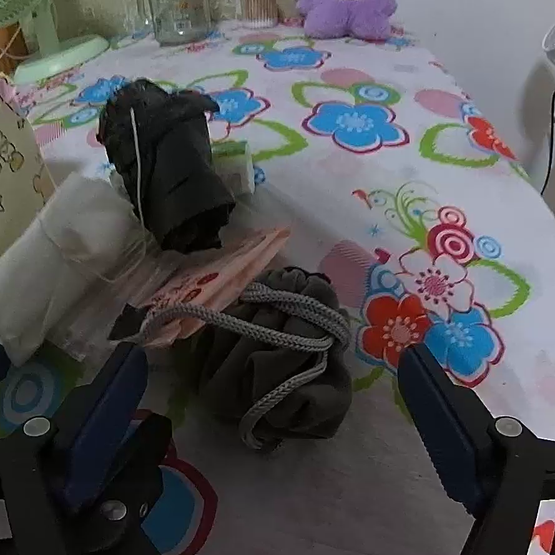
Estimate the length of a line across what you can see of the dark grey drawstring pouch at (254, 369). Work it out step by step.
True span ≈ 5.4 cm
Endpoints: (198, 391), (349, 335)
Span in pixels = √((349 − 198)² + (391 − 335)²) = 161 px
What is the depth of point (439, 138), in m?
0.265
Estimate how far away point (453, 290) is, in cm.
16.8
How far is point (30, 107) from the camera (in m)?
0.389
